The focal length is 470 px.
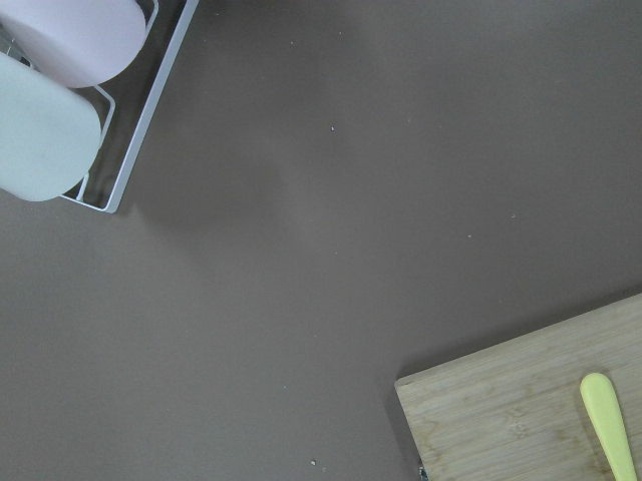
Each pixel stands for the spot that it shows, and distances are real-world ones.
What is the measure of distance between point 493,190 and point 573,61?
0.117 metres

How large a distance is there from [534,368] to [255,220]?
23.1 centimetres

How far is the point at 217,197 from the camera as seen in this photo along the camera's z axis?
371 mm

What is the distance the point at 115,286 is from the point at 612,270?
38.1 centimetres

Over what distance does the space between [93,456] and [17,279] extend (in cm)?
15.6

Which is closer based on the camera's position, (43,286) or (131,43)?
(131,43)

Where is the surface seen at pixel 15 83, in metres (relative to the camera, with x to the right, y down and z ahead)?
(-0.162, -0.085, 0.246)

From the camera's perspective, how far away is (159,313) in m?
0.369

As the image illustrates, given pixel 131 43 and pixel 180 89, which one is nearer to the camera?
pixel 131 43

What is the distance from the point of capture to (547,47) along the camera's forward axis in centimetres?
35.9

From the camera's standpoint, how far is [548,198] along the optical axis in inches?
13.84

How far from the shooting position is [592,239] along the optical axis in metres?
0.347

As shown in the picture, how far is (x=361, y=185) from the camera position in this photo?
14.29 inches

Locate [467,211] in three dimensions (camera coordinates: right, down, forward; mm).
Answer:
(112, -24, 356)

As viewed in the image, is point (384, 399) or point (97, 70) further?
point (384, 399)

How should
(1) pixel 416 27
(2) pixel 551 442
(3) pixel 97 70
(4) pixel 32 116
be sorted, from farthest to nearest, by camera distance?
(1) pixel 416 27
(2) pixel 551 442
(3) pixel 97 70
(4) pixel 32 116

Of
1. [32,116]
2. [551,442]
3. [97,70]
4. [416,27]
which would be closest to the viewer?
[32,116]

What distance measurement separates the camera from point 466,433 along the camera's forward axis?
1.078 feet

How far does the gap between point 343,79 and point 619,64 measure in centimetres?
21.0

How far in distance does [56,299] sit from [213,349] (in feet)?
0.444

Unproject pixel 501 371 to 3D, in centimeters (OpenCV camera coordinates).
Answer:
(12.7, 9.0, 32.9)

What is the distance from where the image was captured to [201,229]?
0.371 metres

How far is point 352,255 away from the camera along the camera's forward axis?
1.181 ft
